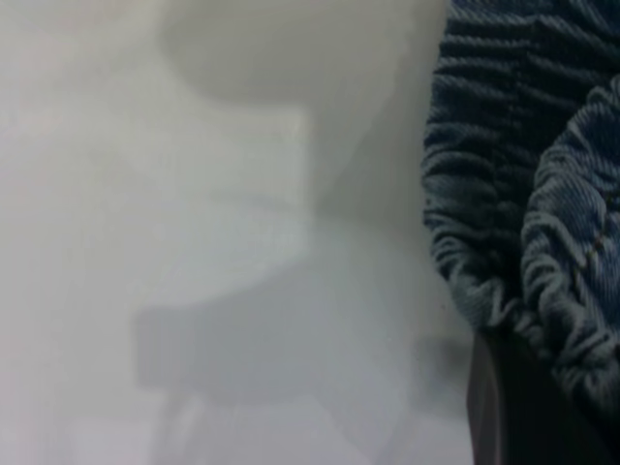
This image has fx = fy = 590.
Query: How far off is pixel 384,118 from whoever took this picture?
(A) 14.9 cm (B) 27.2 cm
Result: (A)
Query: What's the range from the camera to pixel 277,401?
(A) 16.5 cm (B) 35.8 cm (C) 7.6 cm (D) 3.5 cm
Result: (A)
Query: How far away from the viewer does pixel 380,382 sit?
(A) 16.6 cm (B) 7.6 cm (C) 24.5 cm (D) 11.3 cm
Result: (A)
